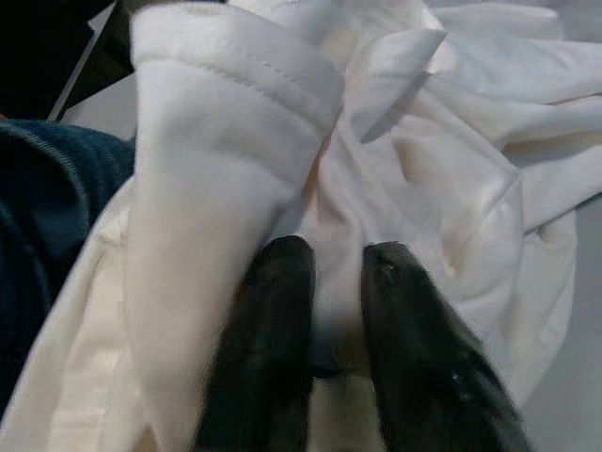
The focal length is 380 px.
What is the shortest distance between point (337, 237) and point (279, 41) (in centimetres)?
4.9

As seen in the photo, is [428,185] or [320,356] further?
[428,185]

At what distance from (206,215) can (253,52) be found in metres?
0.036

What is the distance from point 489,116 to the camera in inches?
5.64

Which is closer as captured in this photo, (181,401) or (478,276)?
(181,401)

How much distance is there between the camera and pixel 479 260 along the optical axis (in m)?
0.120

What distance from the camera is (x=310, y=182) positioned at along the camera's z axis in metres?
0.103

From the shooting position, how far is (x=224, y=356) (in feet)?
0.201

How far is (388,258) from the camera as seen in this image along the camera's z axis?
0.266 ft

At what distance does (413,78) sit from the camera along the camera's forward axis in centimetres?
12.2

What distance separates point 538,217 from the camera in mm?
152

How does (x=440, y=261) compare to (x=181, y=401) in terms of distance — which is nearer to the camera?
(x=181, y=401)

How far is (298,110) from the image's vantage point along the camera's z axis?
9.2 centimetres

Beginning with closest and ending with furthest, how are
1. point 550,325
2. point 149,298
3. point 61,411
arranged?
point 149,298
point 61,411
point 550,325

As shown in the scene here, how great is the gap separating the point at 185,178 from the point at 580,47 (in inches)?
7.86

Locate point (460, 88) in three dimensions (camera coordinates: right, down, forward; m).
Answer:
(0.061, -0.053, 0.143)

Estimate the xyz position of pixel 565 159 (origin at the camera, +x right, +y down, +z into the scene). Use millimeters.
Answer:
(112, -29, 158)

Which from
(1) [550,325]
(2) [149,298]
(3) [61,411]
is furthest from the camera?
(1) [550,325]

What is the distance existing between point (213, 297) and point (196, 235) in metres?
0.013

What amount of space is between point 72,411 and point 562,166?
0.195m

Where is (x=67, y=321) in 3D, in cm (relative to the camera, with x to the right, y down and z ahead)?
(-6.5, 2.6, 10.5)

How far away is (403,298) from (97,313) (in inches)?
3.28

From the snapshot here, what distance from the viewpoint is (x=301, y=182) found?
0.098 metres
